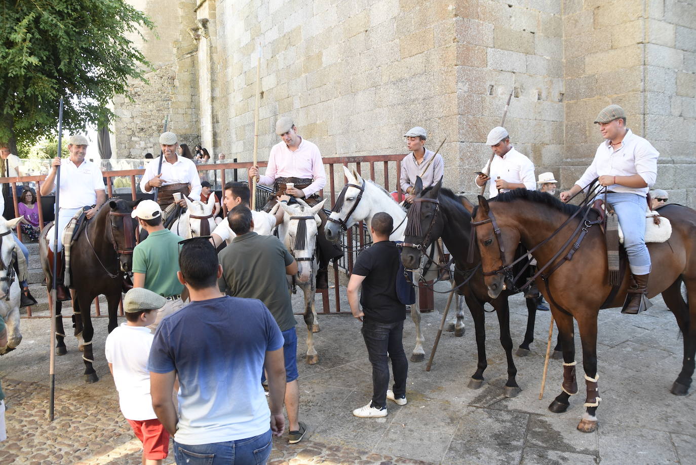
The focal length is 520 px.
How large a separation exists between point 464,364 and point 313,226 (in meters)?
2.15

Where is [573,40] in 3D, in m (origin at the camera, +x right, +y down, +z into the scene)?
(4.05, -3.45, 9.30)

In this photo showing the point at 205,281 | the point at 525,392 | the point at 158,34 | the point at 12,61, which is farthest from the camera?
the point at 158,34

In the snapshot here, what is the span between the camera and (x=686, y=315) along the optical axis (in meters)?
4.85

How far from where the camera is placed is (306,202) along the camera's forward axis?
20.3 feet

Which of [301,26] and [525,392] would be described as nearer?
[525,392]

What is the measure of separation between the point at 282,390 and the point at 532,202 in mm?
2618

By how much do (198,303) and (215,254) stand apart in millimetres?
260

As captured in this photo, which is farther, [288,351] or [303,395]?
[303,395]

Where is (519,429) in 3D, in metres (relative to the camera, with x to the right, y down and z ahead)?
(1.34, 1.53, 4.03)

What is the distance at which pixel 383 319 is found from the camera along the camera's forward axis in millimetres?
4152

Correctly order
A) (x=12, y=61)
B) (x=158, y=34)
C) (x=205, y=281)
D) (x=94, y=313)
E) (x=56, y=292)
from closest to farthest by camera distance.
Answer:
(x=205, y=281) → (x=56, y=292) → (x=94, y=313) → (x=12, y=61) → (x=158, y=34)

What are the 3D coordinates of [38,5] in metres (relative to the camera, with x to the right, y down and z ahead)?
(-7.28, -5.33, 12.20)

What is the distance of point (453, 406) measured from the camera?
448 centimetres

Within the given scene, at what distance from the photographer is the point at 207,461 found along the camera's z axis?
2166 mm

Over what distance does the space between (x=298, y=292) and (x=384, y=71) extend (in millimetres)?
4445

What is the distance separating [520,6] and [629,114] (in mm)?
2582

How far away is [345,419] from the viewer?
432 centimetres

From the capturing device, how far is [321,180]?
618 cm

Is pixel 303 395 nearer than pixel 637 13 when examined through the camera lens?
Yes

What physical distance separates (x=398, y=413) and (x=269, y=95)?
1159 centimetres

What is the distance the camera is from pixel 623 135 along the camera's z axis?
429 cm

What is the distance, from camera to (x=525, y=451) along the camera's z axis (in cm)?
371
